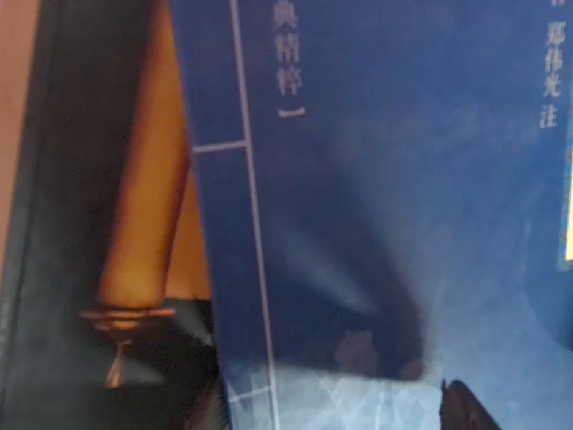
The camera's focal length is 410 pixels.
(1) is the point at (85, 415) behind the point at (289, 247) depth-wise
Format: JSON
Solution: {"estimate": true}
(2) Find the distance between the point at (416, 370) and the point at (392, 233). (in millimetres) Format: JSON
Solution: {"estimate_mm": 34}
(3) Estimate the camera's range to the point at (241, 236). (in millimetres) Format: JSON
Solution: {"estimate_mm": 80}
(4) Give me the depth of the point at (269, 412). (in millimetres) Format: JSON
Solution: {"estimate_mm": 93}
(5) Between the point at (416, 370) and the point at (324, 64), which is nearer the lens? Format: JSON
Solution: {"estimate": "point at (324, 64)"}
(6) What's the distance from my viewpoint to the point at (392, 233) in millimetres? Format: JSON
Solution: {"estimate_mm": 85}
